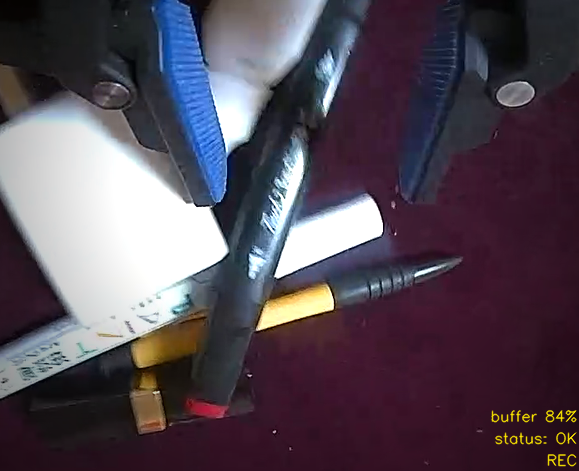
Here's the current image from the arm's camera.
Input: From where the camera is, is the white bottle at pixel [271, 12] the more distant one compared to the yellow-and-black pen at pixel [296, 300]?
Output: no
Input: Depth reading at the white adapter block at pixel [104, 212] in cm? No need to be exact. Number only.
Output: 12
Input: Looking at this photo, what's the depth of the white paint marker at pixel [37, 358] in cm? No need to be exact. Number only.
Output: 14
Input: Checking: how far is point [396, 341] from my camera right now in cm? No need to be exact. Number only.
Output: 19
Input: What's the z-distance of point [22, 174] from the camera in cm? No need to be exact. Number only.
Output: 11
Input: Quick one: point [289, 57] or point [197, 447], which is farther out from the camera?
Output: point [197, 447]
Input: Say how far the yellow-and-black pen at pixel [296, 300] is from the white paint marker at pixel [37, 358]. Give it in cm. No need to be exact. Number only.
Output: 8
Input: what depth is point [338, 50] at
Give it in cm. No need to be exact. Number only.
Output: 13
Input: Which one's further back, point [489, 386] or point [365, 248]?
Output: point [489, 386]
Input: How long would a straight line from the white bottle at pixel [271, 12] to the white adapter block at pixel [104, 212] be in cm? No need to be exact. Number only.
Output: 6
